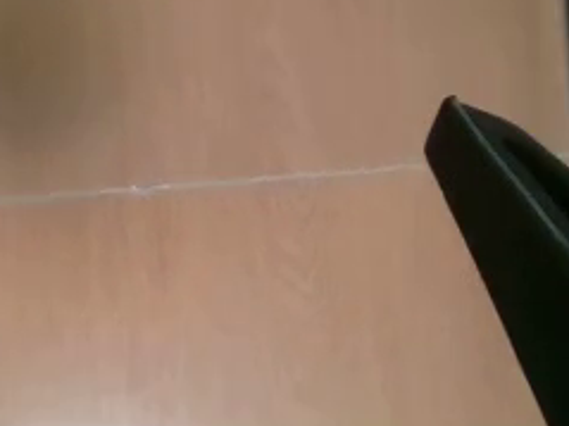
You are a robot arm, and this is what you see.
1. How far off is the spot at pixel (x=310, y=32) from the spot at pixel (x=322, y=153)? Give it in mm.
117 mm
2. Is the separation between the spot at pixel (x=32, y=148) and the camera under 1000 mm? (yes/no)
yes
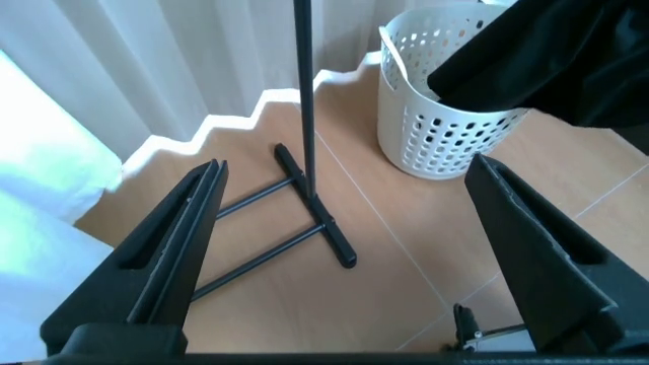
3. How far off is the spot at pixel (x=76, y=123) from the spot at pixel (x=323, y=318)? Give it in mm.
604 mm
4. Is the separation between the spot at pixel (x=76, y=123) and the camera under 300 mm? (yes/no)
no
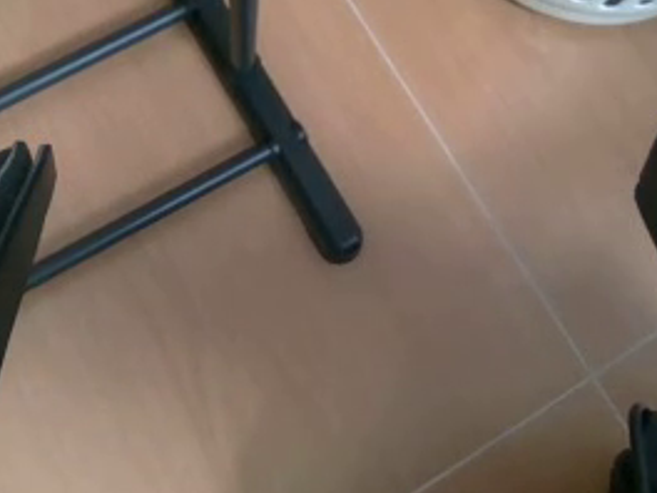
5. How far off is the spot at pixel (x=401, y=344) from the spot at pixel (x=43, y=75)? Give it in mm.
411 mm
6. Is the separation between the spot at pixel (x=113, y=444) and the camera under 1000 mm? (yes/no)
yes
